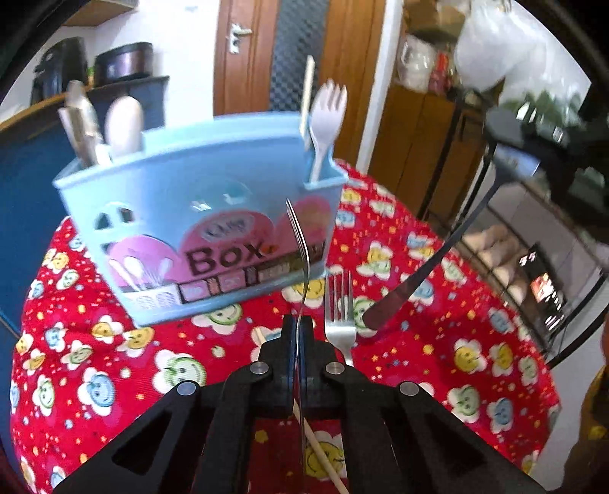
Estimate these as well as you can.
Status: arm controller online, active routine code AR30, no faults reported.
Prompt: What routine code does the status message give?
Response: AR30

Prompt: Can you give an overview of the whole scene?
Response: A table covered with a red cloth printed with smiling faces holds a light blue box with utensils in it, and a fork lies in front of the box. Dark gripper jaws come in from the bottom of the view. Behind the table are a wooden door, a blue counter with dark appliances, and a rack on the right.

Prompt: Which is the closer of the two, the red smiley-patterned cloth at pixel (437, 342) or the wooden chopstick at pixel (324, 459)?
Response: The wooden chopstick

Prompt: What distance is the blue utensil box at pixel (182, 198) from the camera at? (Unit: cm)
Response: 10.8 cm

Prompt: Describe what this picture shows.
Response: A gripper reaches over a table with a red smiley-patterned cloth, where a blue utensil box stands near a fork and other utensils.

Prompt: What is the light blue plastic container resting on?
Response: A red patterned tablecloth

